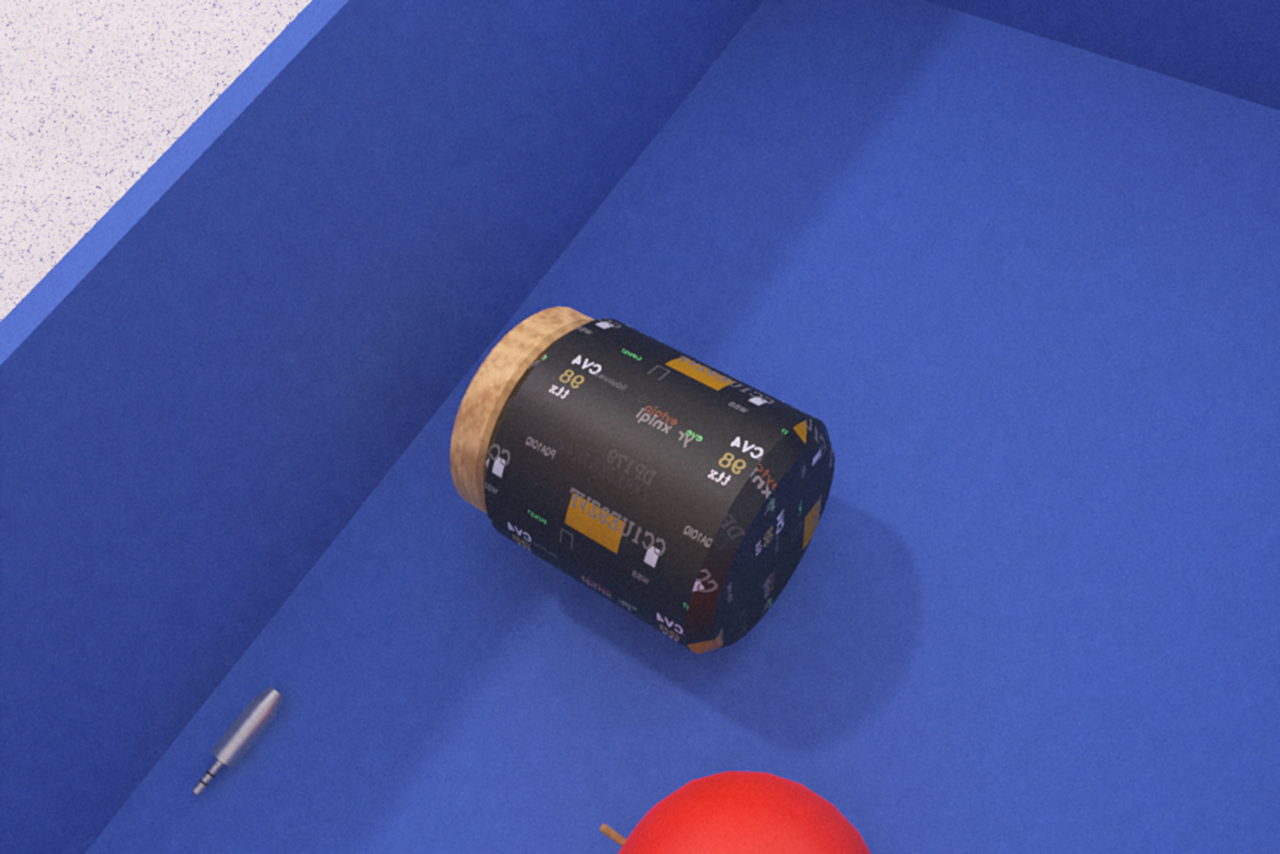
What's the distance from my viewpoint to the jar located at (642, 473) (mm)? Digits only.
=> 344
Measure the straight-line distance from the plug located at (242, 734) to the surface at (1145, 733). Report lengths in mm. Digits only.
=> 298
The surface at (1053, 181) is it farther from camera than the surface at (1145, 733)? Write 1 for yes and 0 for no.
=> 1
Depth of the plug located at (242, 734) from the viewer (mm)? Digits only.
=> 407
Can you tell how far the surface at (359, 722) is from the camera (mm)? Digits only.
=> 411
